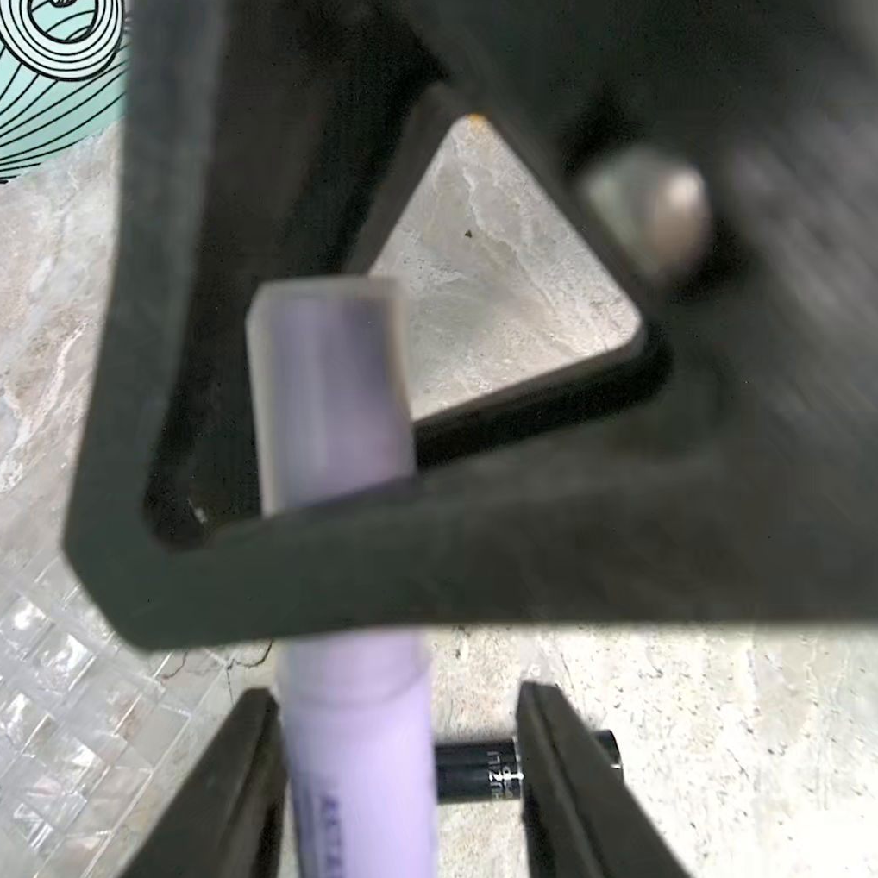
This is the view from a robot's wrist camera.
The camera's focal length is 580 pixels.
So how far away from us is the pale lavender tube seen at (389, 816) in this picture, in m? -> 0.064
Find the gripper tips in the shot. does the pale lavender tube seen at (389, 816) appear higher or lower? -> lower
